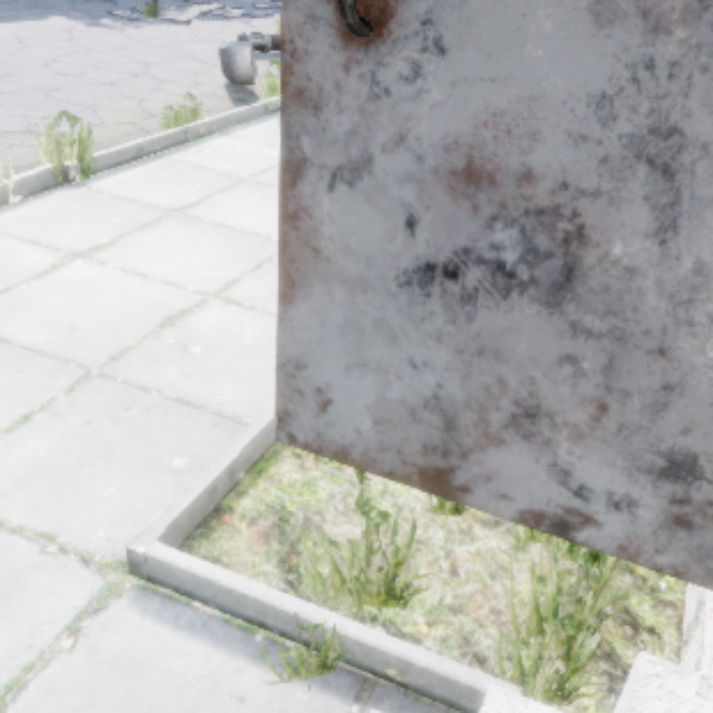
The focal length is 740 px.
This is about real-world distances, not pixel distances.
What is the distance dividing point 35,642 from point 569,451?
6.78 feet

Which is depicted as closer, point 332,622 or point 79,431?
point 332,622

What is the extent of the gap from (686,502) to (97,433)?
9.41ft

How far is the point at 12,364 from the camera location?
13.0 feet

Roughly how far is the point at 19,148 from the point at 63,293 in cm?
283

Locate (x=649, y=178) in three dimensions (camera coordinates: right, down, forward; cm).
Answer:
(44, -27, 106)

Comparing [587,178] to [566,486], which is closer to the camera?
[587,178]

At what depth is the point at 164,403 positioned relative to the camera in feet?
12.3

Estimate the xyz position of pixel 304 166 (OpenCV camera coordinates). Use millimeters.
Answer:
(-83, -332, 1308)

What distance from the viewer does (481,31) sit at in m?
1.07

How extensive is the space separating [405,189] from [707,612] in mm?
1968

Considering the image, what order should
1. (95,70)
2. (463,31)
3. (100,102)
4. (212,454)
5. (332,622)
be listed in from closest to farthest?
(463,31)
(332,622)
(212,454)
(100,102)
(95,70)

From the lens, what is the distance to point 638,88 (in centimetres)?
101

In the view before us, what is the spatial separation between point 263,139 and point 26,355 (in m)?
4.35

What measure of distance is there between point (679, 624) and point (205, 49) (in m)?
10.8

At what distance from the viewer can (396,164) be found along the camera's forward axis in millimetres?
1228

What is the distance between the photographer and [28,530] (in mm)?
3016

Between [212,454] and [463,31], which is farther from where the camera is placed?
[212,454]

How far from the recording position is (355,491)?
3.29 m

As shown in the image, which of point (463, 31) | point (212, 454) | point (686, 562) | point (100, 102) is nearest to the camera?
point (463, 31)

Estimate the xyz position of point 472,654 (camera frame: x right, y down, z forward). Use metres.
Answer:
(0.43, 1.06, 2.59)

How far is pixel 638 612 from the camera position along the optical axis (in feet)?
9.09

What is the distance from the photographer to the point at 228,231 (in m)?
5.63
